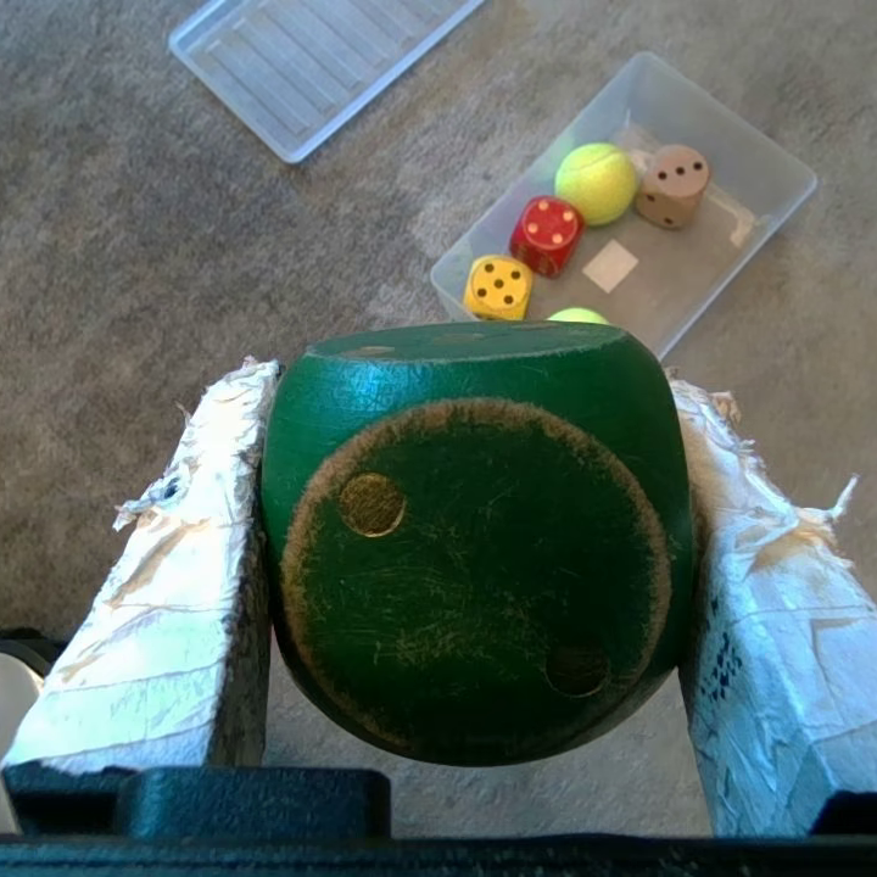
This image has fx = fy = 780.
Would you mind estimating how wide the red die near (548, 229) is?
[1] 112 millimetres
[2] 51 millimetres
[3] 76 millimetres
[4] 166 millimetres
[2] 51 millimetres

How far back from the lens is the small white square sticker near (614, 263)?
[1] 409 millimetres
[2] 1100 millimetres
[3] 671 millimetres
[3] 671 millimetres

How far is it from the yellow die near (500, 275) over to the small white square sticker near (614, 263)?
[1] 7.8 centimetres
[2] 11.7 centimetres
[2] 11.7 centimetres

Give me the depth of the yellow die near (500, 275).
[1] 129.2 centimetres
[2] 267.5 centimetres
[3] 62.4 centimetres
[3] 62.4 centimetres

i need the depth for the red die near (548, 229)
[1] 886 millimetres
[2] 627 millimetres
[2] 627 millimetres

